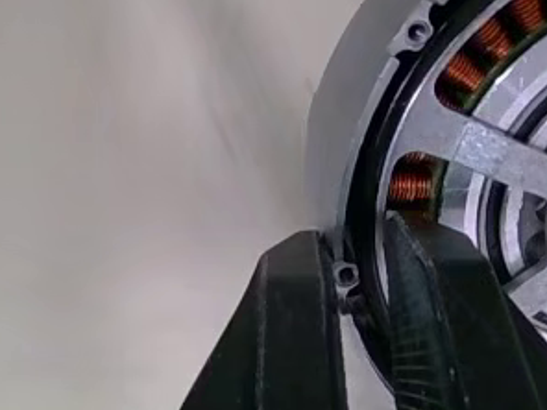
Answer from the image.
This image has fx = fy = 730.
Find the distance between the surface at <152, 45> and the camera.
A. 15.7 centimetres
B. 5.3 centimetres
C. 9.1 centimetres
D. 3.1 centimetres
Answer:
A. 15.7 centimetres
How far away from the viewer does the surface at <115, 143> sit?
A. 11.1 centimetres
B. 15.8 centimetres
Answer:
B. 15.8 centimetres
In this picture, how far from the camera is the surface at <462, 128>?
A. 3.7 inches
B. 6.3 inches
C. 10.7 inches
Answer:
A. 3.7 inches
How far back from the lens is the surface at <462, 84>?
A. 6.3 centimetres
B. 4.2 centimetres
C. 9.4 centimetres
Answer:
C. 9.4 centimetres
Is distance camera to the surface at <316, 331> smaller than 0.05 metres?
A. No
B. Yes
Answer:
A. No
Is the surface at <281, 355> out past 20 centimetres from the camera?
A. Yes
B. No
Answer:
B. No
